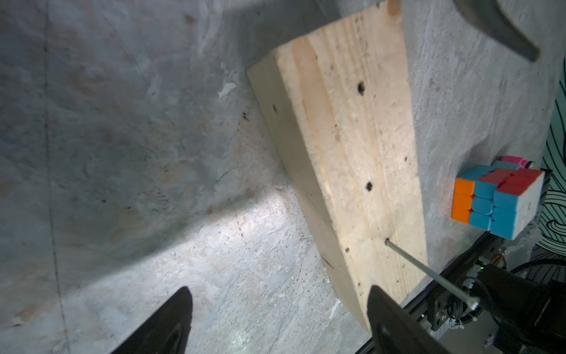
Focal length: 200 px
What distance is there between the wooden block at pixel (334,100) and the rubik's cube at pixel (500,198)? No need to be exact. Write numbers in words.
Ten inches

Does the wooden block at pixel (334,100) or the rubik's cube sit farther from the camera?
The rubik's cube

